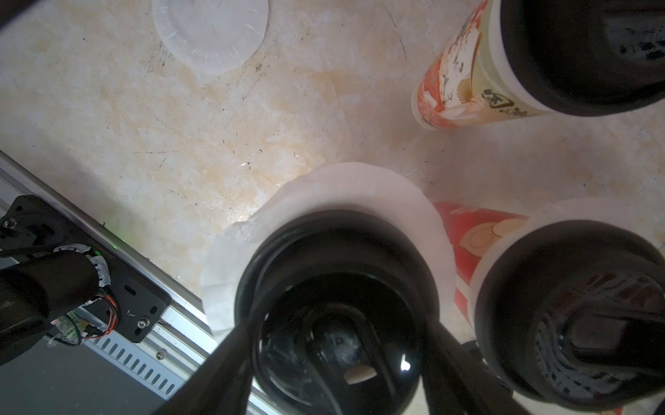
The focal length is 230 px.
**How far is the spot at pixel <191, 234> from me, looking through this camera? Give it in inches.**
11.0

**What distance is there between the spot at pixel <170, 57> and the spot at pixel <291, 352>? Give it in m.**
0.305

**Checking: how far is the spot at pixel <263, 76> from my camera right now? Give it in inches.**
10.1

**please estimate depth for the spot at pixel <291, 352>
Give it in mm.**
86

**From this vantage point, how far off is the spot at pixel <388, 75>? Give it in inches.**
10.1

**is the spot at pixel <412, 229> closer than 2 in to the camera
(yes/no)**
No.

